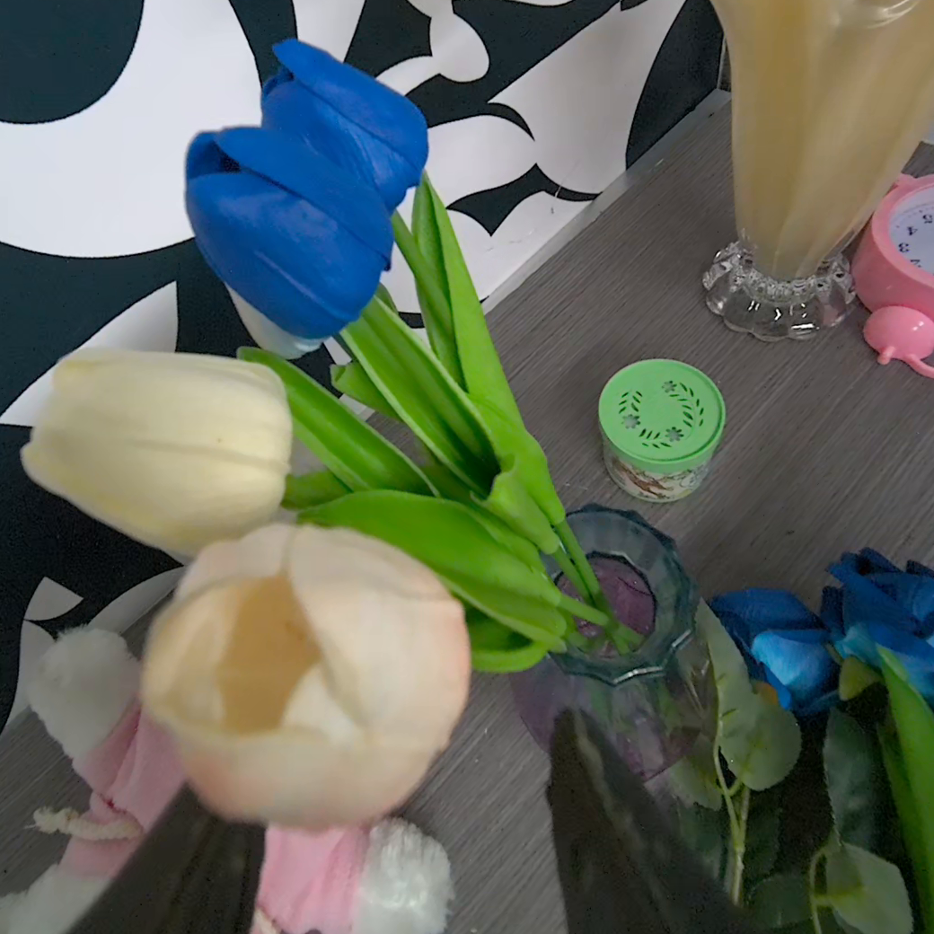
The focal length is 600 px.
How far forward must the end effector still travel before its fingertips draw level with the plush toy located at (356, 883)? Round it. 9cm
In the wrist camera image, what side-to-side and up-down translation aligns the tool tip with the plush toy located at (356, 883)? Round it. left by 2cm; down by 21cm
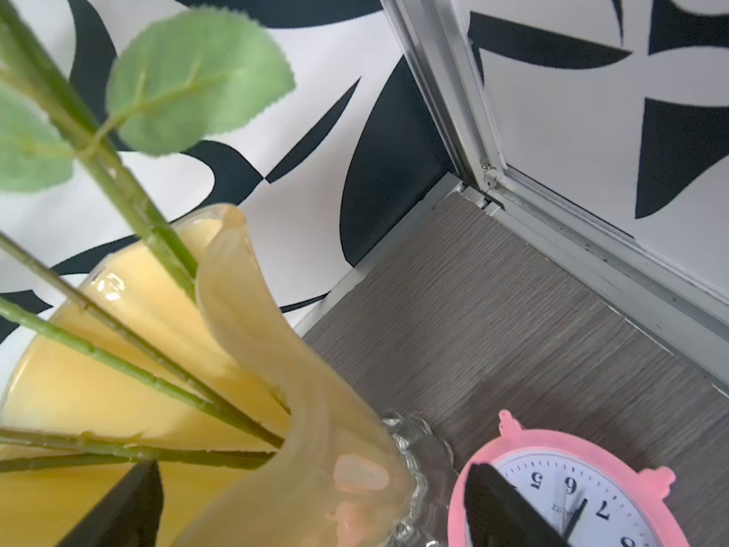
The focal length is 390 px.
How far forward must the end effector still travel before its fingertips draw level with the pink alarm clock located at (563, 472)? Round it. 7cm
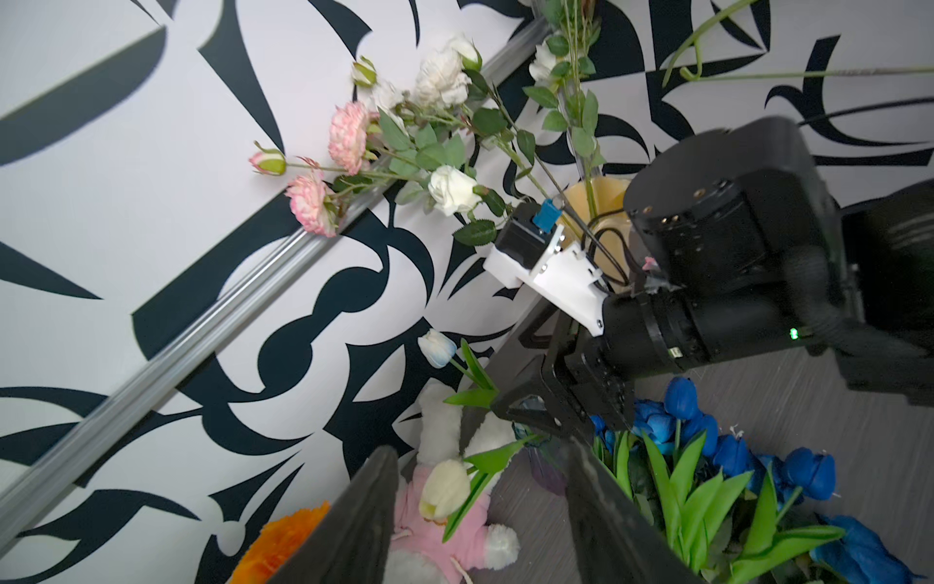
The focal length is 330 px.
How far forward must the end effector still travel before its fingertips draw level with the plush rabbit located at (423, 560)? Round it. 15cm
